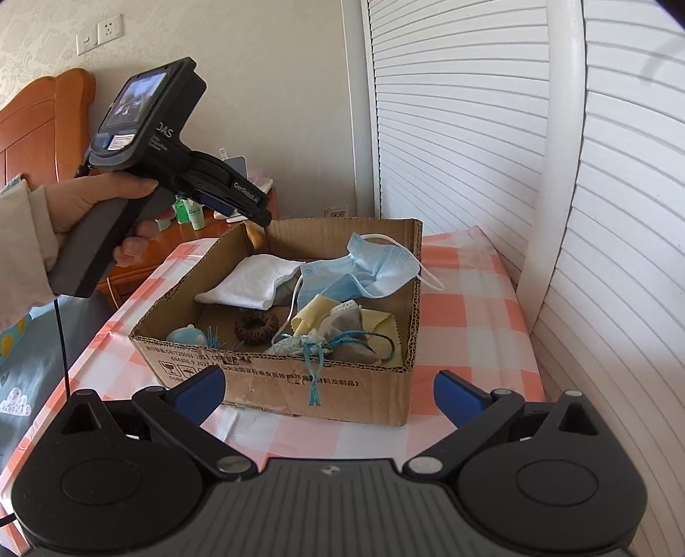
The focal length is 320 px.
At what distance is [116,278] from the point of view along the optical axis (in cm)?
62.9

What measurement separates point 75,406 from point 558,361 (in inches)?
16.96

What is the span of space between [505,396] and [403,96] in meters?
0.778

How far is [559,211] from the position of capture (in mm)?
289

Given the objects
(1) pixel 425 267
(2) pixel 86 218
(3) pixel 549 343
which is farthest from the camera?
(1) pixel 425 267

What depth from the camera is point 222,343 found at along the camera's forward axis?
0.327 m

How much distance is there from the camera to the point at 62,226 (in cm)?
15.9

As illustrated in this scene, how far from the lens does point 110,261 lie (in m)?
0.186

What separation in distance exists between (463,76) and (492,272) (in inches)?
12.97

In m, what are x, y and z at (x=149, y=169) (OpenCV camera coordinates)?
(-0.128, -0.075, 0.182)

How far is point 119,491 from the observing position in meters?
0.038

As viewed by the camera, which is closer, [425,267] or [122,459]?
[122,459]

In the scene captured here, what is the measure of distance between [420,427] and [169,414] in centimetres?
22.5

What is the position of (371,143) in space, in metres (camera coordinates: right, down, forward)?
(0.098, -0.439, 0.993)

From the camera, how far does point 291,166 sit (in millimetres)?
1011

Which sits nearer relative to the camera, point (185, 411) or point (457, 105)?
point (185, 411)

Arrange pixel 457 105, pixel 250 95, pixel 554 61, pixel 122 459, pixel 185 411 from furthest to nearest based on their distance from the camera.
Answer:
pixel 250 95
pixel 457 105
pixel 554 61
pixel 185 411
pixel 122 459

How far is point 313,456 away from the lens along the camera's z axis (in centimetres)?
23.4

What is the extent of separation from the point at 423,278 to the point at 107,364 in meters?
0.428

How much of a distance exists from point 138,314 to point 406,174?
688mm

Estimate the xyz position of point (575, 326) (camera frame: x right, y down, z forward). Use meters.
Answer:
(0.259, 0.048, 0.290)

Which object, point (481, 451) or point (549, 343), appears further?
point (549, 343)

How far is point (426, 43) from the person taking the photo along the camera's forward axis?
1.669 feet
